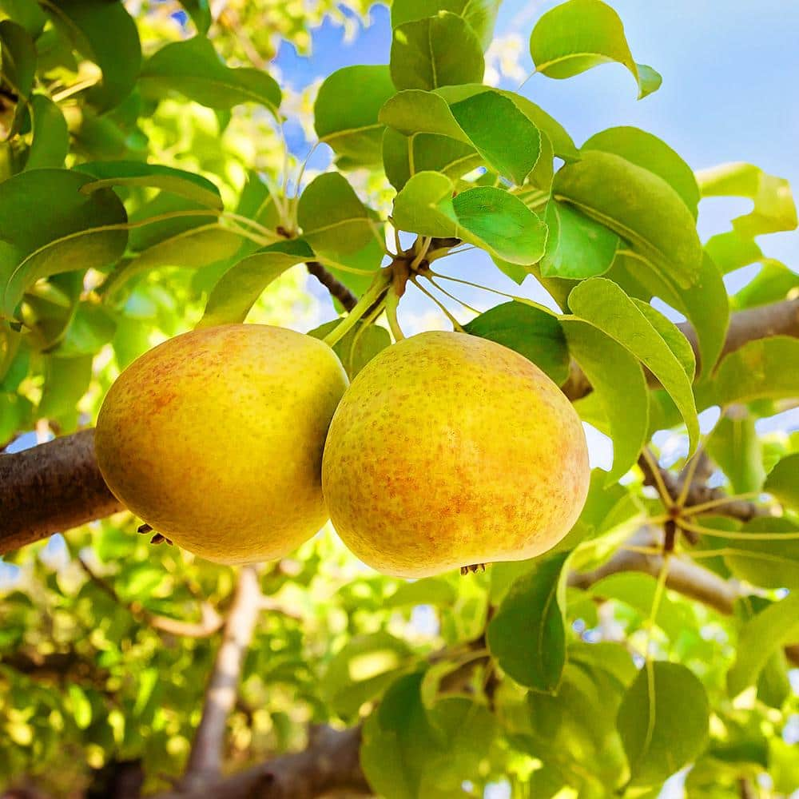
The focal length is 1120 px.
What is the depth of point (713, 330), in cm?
42.2
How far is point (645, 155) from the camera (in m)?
0.42
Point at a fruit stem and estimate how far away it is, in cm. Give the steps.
Location: (361, 306)
Edges: (327, 345), (391, 269)
Apparent size = √((391 - 327)² + (345 - 269)²) = 99 px
True size ≈ 3.4 cm
Depth = focal length · true size / apparent size = 1120 · 3.4 / 99 = 38.5 cm
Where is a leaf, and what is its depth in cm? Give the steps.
Location: (636, 341)
Edges: (585, 280), (698, 437)
Apparent size = √((698 - 585)² + (437 - 280)²) = 193 px
True size ≈ 5.3 cm
Depth = focal length · true size / apparent size = 1120 · 5.3 / 193 = 30.8 cm
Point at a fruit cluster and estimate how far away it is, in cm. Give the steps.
Location: (343, 448)
Edges: (99, 432), (586, 464)
Apparent size = √((586 - 99)² + (464 - 432)²) = 488 px
True size ≈ 14.1 cm
Depth = focal length · true size / apparent size = 1120 · 14.1 / 488 = 32.4 cm
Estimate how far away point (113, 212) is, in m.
0.41
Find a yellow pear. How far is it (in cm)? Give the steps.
Location: (451, 459)
Edges: (322, 473), (586, 444)
Apparent size = √((586 - 322)² + (473 - 444)²) = 266 px
True size ≈ 7.4 cm
Depth = focal length · true size / apparent size = 1120 · 7.4 / 266 = 31.2 cm
